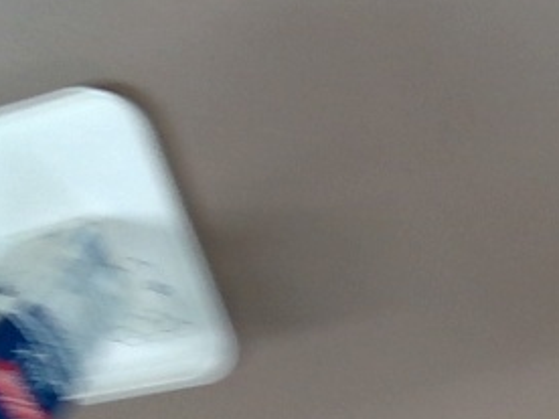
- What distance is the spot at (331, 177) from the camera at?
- Maybe 50.6 centimetres.
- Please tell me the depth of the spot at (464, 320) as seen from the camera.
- Maybe 52.4 centimetres.
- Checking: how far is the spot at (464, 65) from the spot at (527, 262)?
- roughly 13.3 centimetres
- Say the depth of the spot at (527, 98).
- I'd say 45.9 centimetres.
